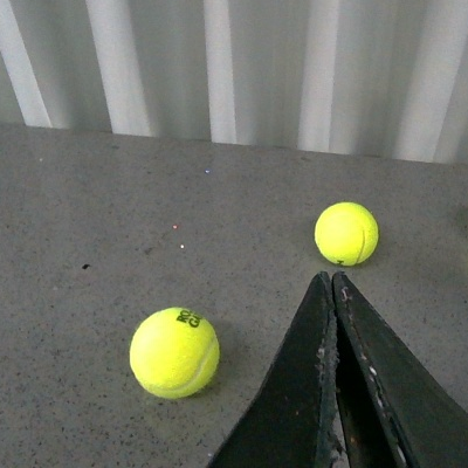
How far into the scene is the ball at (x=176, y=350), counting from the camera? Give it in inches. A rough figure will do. I'd say 13 inches.
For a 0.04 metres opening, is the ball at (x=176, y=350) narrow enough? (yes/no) No
